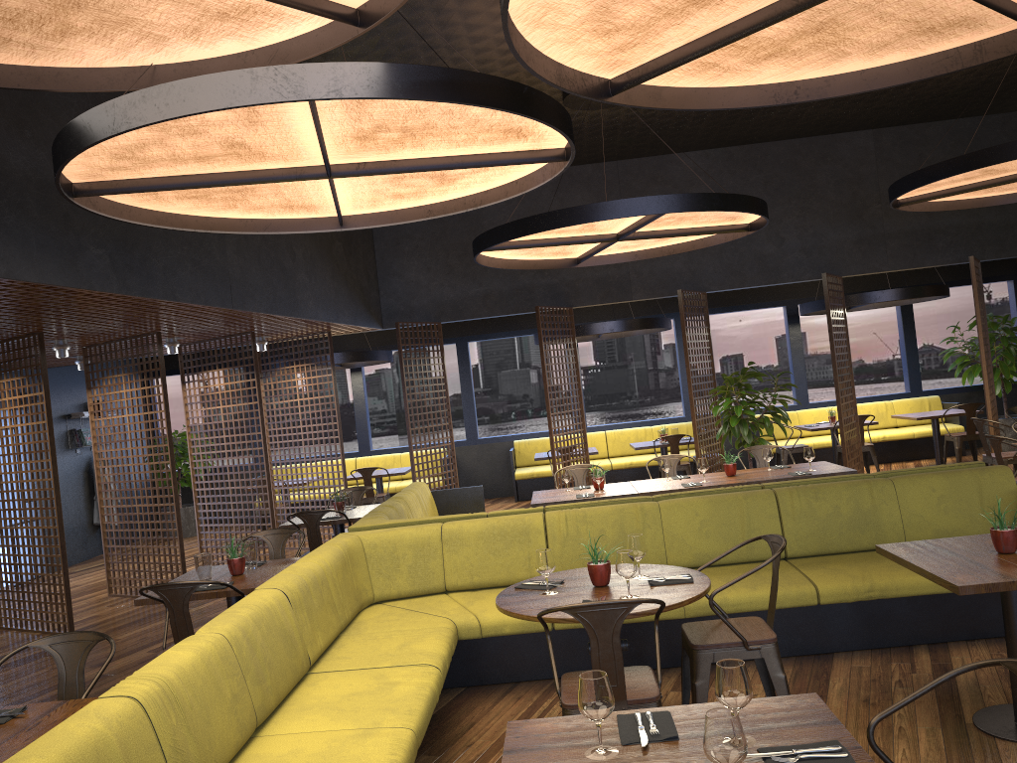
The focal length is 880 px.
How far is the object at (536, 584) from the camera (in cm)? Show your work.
Edge pixels: (514, 586), (562, 585)
Physical size: about 23.7 cm
Apparent size = sqrt((562 - 514)^2 + (586 - 585)^2) = 48 px
Distance = focal length * physical size / apparent size = 880 * 23.7 / 48 = 434.5 cm
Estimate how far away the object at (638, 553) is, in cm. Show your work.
Edge pixels: (636, 534), (637, 578)
Physical size: about 21.4 cm
Apparent size = sqrt((637 - 636)^2 + (578 - 534)^2) = 44 px
Distance = focal length * physical size / apparent size = 880 * 21.4 / 44 = 428.0 cm
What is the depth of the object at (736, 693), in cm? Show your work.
Edge pixels: (724, 659), (737, 719)
Physical size: about 16.0 cm
Apparent size = sqrt((737 - 724)^2 + (719 - 659)^2) = 61 px
Distance = focal length * physical size / apparent size = 880 * 16.0 / 61 = 230.8 cm
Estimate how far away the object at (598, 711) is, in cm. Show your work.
Edge pixels: (591, 669), (606, 755)
Physical size: about 22.8 cm
Apparent size = sqrt((606 - 591)^2 + (755 - 669)^2) = 87 px
Distance = focal length * physical size / apparent size = 880 * 22.8 / 87 = 230.6 cm
